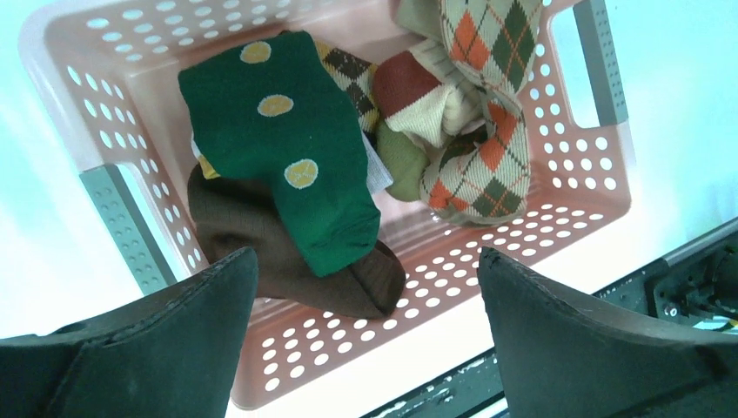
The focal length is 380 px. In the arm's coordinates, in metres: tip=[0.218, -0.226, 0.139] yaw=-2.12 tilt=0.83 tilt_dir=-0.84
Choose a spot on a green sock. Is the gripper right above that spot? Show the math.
Green sock: pixel (272, 113)
Spot straight below the gripper: (331, 229)
Gap right in the picture ≈ -0.031 m
Gap up in the picture ≈ 0.063 m
Picture right, in the arm's axes = (cos(yaw), sin(yaw)) = (cos(-2.12), sin(-2.12)) = (-0.522, -0.853)
Picture up, in the arm's axes = (-sin(yaw), cos(yaw)) = (0.853, -0.522)
Move = gap right × picture right + gap up × picture up = -0.031 × (-0.522, -0.853) + 0.063 × (0.853, -0.522) = (0.070, -0.006) m
New position = tip + move = (0.218, -0.226) + (0.070, -0.006) = (0.288, -0.232) m
Length of the move = √(0.070² + (-0.006)²) = 0.070 m
Lined up (within 0.02 m)? 0.070 ≥ 0.02, so no
